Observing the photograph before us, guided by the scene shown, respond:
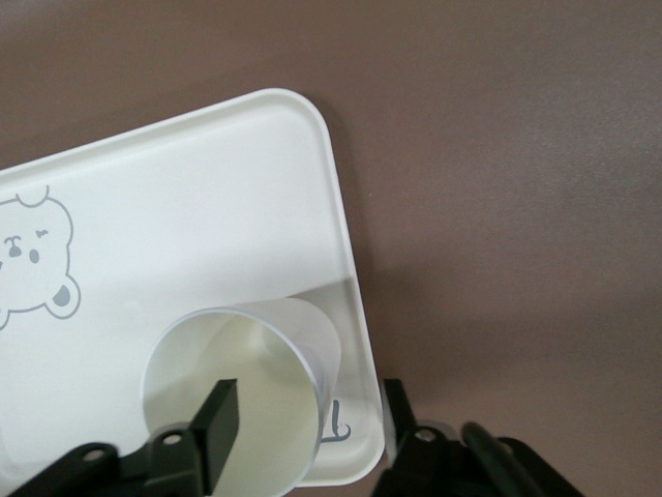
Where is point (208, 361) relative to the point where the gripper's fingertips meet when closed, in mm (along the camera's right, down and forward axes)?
(-51, -5, 33)

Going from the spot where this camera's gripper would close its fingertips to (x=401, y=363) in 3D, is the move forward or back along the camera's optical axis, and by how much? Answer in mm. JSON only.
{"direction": "forward", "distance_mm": 58}

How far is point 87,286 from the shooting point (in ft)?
0.861

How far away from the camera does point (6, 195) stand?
27.1 cm

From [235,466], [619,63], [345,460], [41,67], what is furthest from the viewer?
[41,67]

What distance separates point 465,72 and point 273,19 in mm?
112

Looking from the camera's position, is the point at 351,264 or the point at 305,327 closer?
the point at 305,327

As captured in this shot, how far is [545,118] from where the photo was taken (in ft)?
0.650

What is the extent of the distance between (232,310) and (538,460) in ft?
0.360

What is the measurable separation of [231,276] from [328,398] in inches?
4.13

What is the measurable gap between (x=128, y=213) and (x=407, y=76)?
0.187 metres

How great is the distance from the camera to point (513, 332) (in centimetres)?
20.8

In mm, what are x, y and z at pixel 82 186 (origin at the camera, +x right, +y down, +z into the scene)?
(-163, -41, 258)

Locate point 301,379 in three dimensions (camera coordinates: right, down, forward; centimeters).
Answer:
(-1.8, 7.4, 22.8)

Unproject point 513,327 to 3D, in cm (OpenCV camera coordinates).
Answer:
(9.4, 4.0, 20.8)

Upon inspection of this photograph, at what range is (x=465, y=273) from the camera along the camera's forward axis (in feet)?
0.693

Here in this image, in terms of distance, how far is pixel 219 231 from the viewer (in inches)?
9.36

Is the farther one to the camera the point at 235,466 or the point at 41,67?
the point at 41,67

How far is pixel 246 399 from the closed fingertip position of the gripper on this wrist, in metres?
0.059

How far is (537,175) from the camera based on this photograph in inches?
7.90

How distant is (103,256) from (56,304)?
0.172ft

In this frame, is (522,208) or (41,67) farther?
(41,67)

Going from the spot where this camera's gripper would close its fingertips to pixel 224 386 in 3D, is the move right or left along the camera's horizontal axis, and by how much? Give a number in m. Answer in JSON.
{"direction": "left", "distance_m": 0.030}

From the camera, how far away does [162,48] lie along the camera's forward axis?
0.797 feet

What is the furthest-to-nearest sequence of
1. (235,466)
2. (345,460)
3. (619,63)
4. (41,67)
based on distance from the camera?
(41,67)
(345,460)
(619,63)
(235,466)

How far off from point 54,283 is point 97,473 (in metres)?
0.216

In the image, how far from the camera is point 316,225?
0.223m
